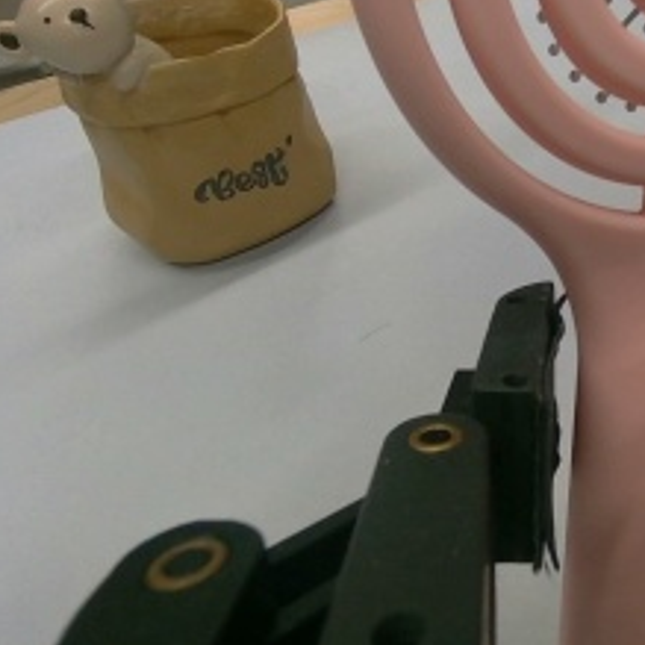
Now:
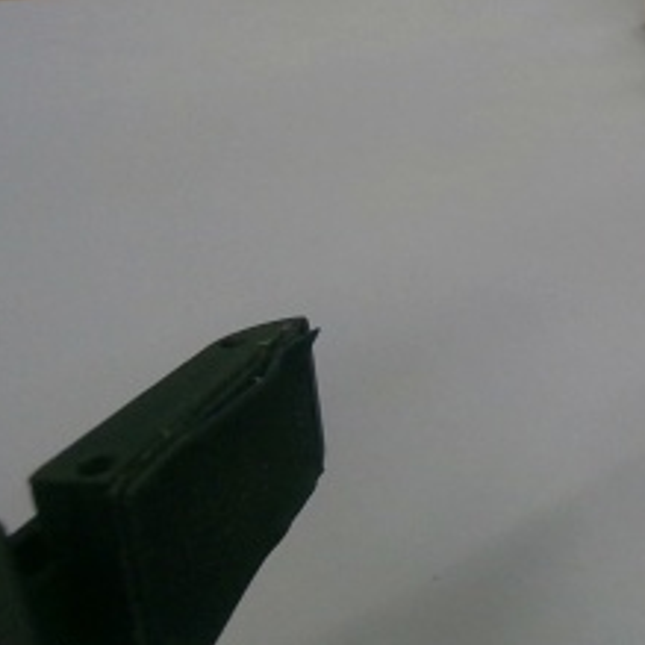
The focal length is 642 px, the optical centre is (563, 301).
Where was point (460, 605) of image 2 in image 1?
out of view
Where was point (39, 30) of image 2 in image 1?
out of view
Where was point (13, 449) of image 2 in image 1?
out of view
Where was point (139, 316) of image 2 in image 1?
out of view
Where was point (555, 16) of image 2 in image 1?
[15, 225]
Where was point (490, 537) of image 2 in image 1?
out of view
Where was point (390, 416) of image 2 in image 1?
out of view
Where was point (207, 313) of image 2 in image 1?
out of view
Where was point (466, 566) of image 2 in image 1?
out of view
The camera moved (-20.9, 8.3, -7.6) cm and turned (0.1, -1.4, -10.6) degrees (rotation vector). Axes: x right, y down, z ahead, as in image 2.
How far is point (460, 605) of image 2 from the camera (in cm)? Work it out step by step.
Match in image 1: out of view, so can't triangulate
Depth by eye: about 13.5 cm
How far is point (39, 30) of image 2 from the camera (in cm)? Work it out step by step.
Match in image 1: out of view, so can't triangulate
Depth by eye: about 27.9 cm
